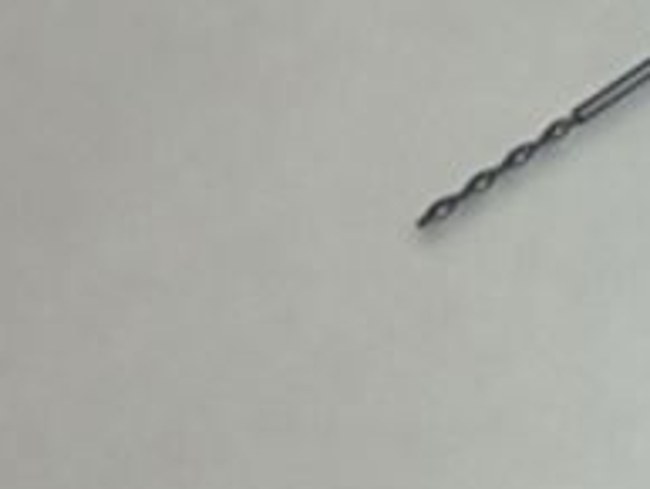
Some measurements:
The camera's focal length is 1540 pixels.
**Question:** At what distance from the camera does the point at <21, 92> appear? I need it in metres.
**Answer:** 0.264 m

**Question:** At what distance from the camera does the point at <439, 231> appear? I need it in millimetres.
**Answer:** 235 mm

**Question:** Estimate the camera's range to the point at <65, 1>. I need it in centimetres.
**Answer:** 27.4 cm

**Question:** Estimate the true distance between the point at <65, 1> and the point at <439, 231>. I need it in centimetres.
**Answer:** 8.2 cm

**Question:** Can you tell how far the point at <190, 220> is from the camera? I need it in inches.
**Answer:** 9.6 in

